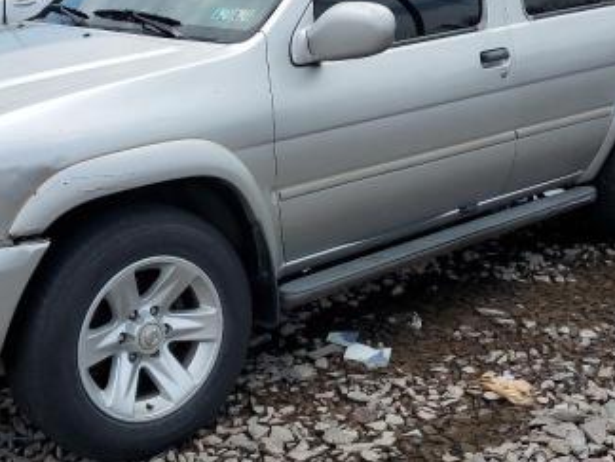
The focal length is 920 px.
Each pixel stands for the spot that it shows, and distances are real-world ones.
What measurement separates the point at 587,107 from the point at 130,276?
2.43 metres

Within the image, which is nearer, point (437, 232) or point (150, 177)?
point (150, 177)

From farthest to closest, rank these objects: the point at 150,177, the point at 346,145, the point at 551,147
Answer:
the point at 551,147 > the point at 346,145 > the point at 150,177

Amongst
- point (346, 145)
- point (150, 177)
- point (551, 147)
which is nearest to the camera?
point (150, 177)

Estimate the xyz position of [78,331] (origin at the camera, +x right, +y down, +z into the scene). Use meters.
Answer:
(-0.68, 0.30, 2.71)

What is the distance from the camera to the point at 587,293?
4.34m

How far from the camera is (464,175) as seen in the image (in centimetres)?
379

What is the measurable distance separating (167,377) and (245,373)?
0.62m

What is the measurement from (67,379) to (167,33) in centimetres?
130

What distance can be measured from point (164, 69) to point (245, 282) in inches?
29.9

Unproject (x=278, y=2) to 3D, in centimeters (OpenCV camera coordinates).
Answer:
(-10, -80, 317)

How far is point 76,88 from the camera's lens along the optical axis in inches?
109

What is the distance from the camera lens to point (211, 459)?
3.04 m

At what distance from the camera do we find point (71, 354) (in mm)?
2700

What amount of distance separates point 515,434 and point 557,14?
1885 mm

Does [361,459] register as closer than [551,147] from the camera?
Yes

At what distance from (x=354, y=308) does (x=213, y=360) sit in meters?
1.20

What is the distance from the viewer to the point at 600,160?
4.50m

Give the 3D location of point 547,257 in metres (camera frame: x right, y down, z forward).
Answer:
(1.21, 0.13, 4.77)

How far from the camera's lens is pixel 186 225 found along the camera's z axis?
2.90 metres

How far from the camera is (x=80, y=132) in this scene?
104 inches

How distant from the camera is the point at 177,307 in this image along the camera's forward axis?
306 centimetres

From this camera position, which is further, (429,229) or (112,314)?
(429,229)
